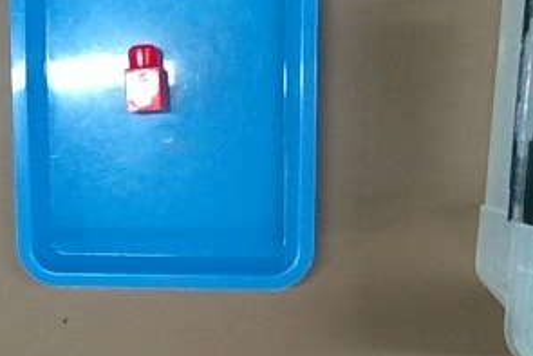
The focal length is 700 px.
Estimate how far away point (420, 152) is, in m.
0.63
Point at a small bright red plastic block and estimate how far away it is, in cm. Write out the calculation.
Position in the image: (145, 76)
Edge pixels: (146, 44), (146, 112)
Apparent size = 112 − 44 = 68 px
True size ≈ 6.0 cm
Depth = focal length × true size ÷ apparent size = 700 × 6.0 ÷ 68 = 61.8 cm
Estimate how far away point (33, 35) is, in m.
0.62
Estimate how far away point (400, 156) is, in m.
0.63
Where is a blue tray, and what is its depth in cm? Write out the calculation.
Position in the image: (185, 197)
Edge pixels: (13, 93), (315, 93)
Apparent size = 315 − 13 = 302 px
True size ≈ 26.4 cm
Depth = focal length × true size ÷ apparent size = 700 × 26.4 ÷ 302 = 61.2 cm
